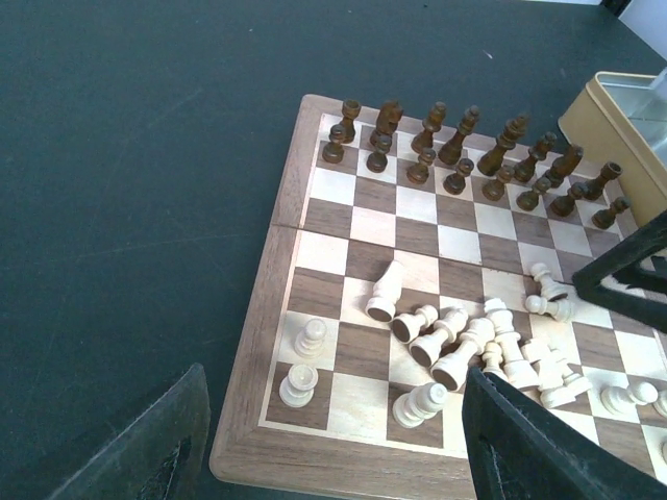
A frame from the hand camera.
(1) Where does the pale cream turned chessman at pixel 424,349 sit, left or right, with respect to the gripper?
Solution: Right
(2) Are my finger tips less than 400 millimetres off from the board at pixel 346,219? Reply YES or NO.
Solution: YES
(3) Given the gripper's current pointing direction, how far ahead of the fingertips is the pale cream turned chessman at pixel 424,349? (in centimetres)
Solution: 10.3 centimetres
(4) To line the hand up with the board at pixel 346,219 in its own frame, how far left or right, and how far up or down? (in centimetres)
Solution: Right 0.4 centimetres and down 2.7 centimetres
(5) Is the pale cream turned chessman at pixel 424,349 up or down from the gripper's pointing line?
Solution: Down
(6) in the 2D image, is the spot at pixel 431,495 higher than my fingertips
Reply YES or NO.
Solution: NO
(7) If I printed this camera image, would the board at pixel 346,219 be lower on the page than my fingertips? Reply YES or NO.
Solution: NO
